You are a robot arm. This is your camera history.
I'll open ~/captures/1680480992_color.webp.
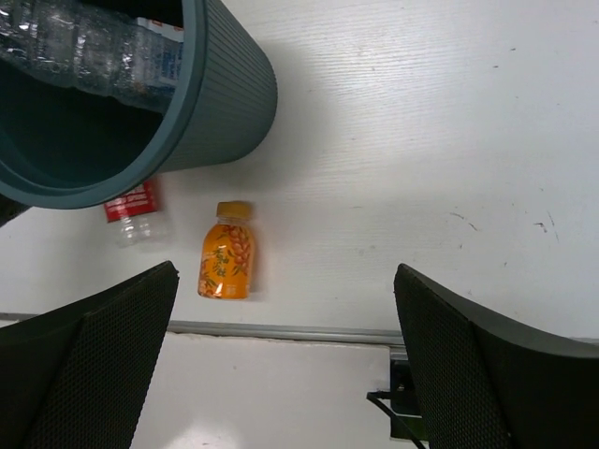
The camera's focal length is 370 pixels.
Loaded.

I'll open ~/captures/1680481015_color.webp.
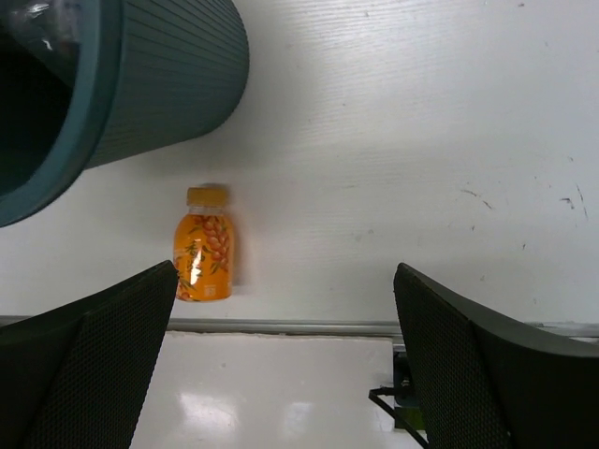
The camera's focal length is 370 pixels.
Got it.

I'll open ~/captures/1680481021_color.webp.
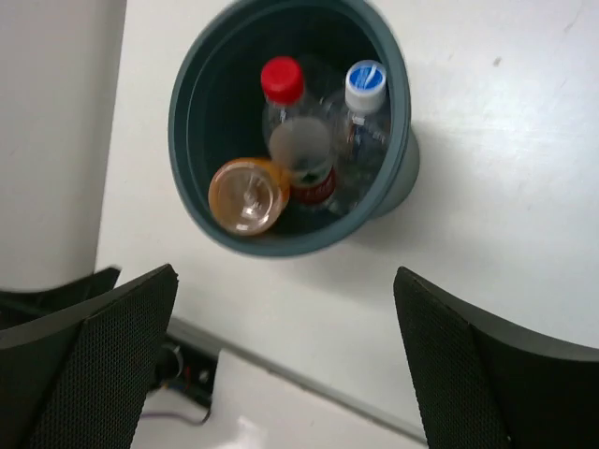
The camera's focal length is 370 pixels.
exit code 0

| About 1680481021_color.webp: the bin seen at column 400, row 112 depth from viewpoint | 10 in |
